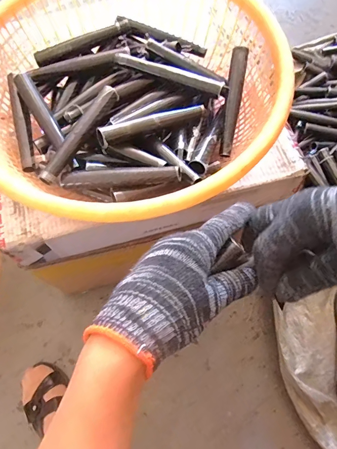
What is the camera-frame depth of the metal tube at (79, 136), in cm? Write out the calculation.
Edges: (114, 89), (42, 181)
Actual size across the line of sight ≈ 14.9 cm
Size in pixels = √((114 - 42)² + (181 - 89)²) = 117 px
Focal length ≈ 340 px
Distance = focal length × actual size / size in pixels = 340 × 14.9 / 117 = 43.3 cm
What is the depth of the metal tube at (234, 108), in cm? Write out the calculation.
Edges: (241, 46), (224, 157)
Actual size across the line of sight ≈ 15.4 cm
Size in pixels = √((241 - 224)² + (157 - 46)²) = 112 px
Distance = focal length × actual size / size in pixels = 340 × 15.4 / 112 = 46.8 cm
